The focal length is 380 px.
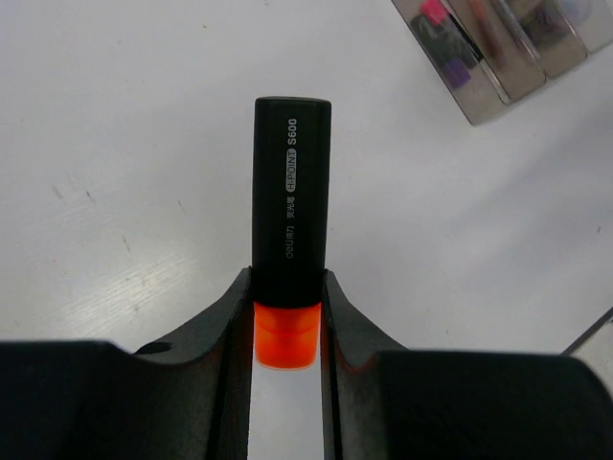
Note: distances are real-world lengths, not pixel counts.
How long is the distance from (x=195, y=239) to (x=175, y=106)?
5.65 inches

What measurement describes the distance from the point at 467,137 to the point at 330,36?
0.213 meters

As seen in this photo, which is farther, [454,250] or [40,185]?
[454,250]

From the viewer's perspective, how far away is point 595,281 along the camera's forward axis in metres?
0.488

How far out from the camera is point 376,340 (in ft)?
0.266

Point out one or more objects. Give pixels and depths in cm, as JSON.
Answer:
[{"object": "orange highlighter", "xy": [290, 211], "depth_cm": 12.4}, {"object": "containers", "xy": [499, 67], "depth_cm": 50.5}]

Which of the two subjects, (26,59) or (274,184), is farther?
(26,59)

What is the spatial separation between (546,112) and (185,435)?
0.607 meters

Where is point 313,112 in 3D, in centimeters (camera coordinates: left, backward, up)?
(-0.3, -11.5, 3.7)

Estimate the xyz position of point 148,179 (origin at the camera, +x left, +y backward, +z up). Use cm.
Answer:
(15.9, -38.0, 5.4)

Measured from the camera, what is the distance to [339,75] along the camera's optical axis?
0.448 meters

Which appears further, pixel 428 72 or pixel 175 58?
pixel 428 72

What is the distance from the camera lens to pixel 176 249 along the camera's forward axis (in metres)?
0.376

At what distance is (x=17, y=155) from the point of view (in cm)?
35.5

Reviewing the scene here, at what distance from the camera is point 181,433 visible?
6.0 cm

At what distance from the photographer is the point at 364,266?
1.374 ft

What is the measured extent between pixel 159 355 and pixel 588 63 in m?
0.704

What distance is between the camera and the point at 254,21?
43.3 centimetres
